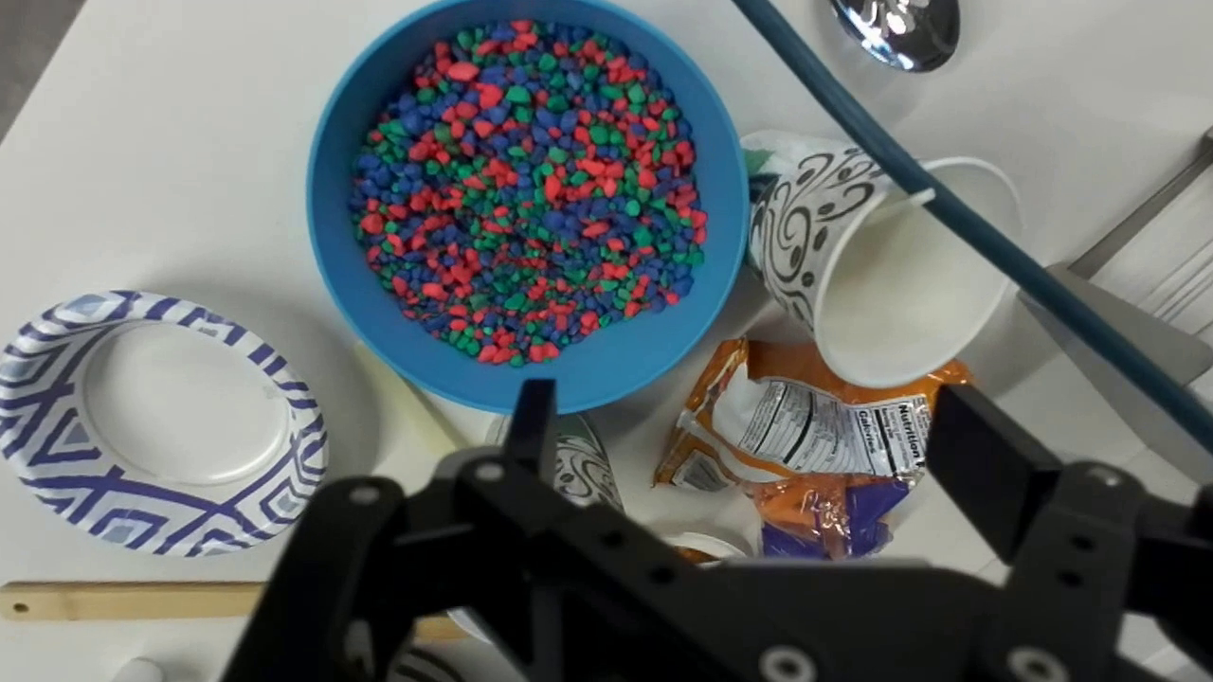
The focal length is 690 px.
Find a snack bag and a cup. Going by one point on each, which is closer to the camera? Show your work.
Snack bag: pixel (802, 437), depth: about 33.4 cm
Cup: pixel (865, 266), depth: about 28.0 cm
Depths: 28.0 < 33.4
Closer to the camera: cup
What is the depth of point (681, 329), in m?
0.313
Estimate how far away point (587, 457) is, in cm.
32.1
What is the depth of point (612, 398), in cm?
31.5
